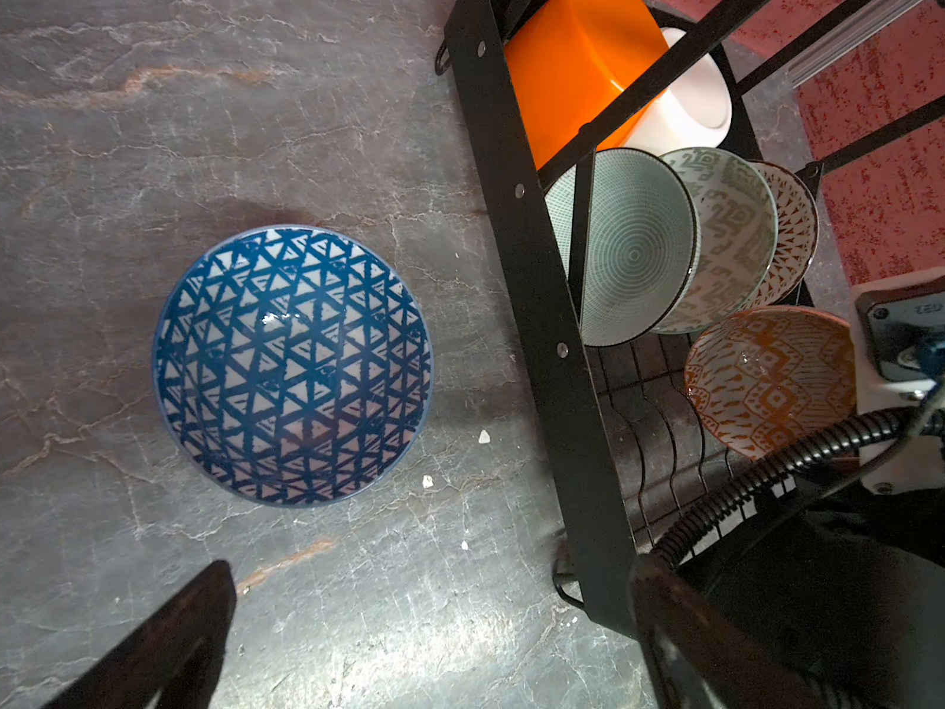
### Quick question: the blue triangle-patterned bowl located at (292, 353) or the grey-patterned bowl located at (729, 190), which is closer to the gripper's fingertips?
The blue triangle-patterned bowl

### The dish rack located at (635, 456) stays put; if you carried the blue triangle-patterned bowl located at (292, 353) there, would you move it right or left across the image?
Right

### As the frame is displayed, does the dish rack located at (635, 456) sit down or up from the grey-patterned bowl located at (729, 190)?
Down

